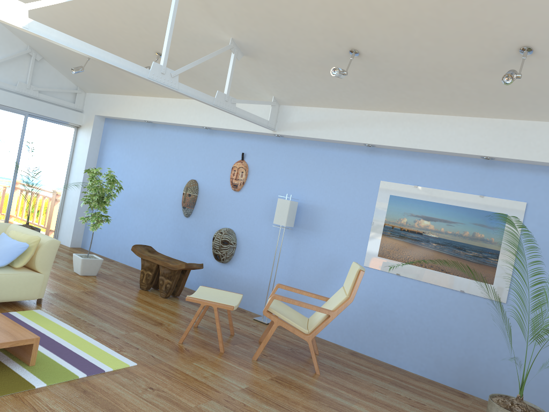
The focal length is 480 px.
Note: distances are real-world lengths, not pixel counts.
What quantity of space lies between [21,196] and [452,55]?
21.5ft

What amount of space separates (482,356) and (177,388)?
2824mm

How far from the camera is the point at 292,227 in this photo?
5.68 meters

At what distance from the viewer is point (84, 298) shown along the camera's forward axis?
201 inches

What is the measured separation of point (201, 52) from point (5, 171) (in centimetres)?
386

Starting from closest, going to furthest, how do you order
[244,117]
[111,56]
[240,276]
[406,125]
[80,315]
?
[111,56] → [80,315] → [406,125] → [244,117] → [240,276]

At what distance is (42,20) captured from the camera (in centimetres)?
613

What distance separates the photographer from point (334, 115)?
5.29 metres

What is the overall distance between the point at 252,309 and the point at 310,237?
120cm

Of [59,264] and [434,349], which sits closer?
[434,349]

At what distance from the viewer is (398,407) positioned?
379cm

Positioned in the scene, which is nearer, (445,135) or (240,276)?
(445,135)

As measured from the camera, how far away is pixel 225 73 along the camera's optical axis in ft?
18.1

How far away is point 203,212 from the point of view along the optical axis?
650cm

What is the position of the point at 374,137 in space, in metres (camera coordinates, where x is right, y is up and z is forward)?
(1.05, 0.72, 4.99)

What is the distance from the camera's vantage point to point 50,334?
3.85 meters

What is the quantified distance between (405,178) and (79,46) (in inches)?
130

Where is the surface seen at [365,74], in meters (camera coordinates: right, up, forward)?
(0.87, 1.25, 4.52)

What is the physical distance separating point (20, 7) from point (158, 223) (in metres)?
4.13

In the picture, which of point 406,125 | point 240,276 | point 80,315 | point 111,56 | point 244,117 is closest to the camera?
point 111,56

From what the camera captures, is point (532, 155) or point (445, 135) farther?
point (445, 135)

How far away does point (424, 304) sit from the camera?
475cm

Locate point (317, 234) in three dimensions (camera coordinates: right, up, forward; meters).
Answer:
(0.50, -0.32, 5.49)
